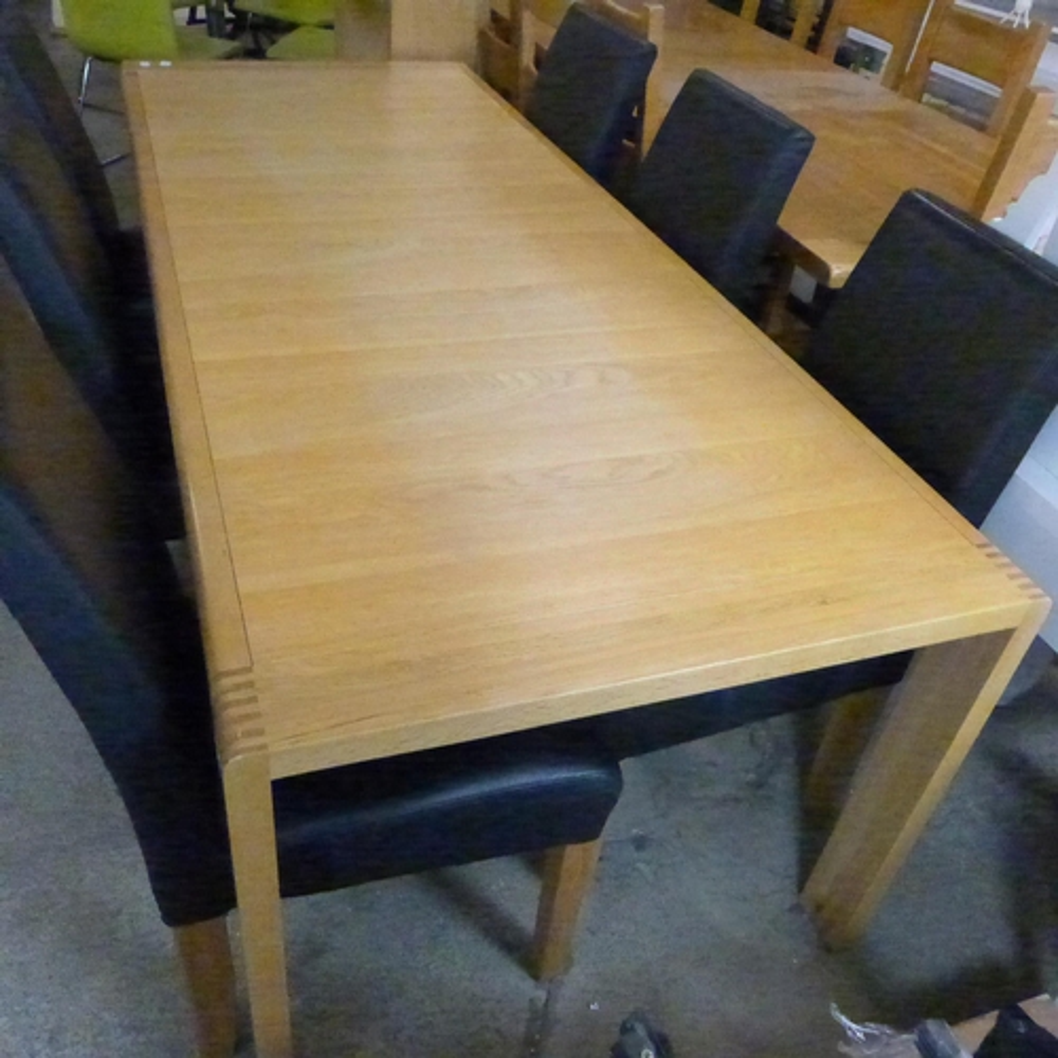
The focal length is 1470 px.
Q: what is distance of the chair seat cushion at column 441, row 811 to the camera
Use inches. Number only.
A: 73.5
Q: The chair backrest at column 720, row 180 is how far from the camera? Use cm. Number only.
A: 263.3
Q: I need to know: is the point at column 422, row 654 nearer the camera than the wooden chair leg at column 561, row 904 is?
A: Yes
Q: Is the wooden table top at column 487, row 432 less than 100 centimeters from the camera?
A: No
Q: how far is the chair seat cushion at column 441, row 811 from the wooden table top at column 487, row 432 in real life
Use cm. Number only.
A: 50.6
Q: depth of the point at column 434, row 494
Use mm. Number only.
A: 1868
